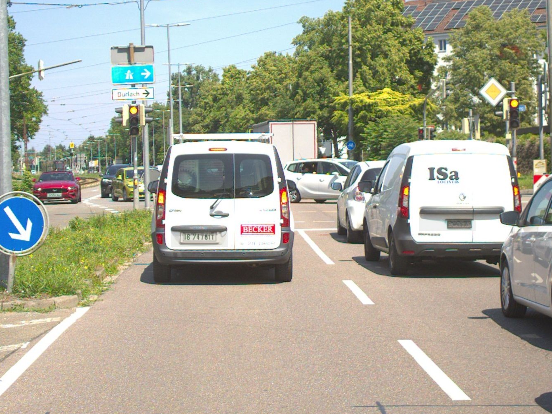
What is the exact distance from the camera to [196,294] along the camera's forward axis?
16.1m

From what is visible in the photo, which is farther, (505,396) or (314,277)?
(314,277)

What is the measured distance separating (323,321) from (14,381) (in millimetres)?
4199

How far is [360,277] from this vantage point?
1847 cm

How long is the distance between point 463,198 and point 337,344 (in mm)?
6757

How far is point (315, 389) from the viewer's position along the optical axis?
9.52 meters

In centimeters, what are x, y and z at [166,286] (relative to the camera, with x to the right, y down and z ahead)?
(-134, 96, 1719)

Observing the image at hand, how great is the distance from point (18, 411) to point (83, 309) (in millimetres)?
5986

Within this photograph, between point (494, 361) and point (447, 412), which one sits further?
point (494, 361)

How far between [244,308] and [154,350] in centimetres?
342

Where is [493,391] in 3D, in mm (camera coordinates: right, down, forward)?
(1447, 1218, 9467)

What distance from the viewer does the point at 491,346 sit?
1166 centimetres

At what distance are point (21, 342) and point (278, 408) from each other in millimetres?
3780

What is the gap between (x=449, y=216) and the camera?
18.1 m

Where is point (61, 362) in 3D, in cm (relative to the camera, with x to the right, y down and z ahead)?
(-164, 118, 1080)

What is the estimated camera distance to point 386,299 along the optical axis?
1562 centimetres

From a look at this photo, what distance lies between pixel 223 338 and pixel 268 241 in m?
5.09

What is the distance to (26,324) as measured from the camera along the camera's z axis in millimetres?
13311

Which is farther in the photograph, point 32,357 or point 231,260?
point 231,260

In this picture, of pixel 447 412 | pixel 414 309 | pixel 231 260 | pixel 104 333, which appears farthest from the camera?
pixel 231 260

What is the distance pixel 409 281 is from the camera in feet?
58.5

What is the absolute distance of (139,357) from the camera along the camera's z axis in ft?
36.3

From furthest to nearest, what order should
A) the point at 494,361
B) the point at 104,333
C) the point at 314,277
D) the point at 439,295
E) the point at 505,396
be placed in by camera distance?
the point at 314,277, the point at 439,295, the point at 104,333, the point at 494,361, the point at 505,396
